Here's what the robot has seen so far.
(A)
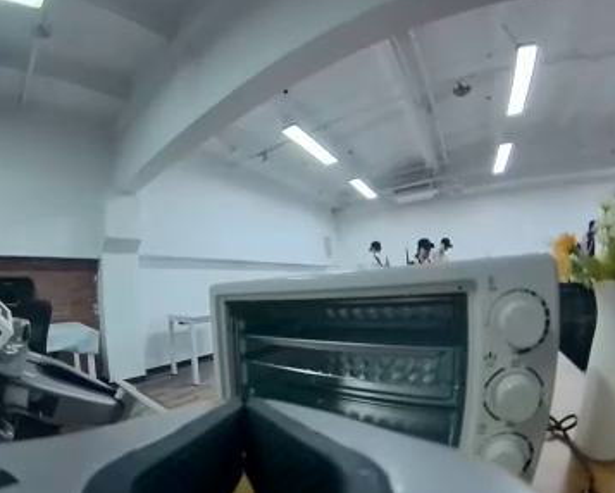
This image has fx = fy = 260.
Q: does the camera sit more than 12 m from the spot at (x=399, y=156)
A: no
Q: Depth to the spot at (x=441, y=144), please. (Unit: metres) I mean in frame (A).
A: 4.6 m
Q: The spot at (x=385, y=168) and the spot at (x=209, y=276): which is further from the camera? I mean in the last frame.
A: the spot at (x=385, y=168)
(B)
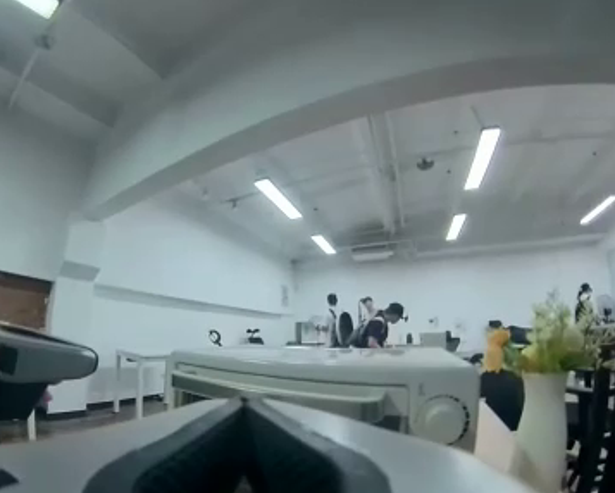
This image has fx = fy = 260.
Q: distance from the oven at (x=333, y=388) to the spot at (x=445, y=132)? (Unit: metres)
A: 4.1 m
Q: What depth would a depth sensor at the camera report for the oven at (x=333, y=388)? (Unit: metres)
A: 0.3 m
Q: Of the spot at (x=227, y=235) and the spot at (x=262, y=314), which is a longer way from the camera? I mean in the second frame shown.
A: the spot at (x=262, y=314)
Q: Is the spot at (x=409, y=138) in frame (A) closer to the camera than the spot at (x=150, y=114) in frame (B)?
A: no
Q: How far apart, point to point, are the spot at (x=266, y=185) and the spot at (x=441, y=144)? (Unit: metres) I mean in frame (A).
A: 3.3 m
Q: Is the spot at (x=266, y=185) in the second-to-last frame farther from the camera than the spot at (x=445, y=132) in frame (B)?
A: yes
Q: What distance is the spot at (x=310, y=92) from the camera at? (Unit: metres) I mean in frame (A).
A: 3.1 m
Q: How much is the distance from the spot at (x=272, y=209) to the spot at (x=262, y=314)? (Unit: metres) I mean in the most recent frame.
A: 2.2 m
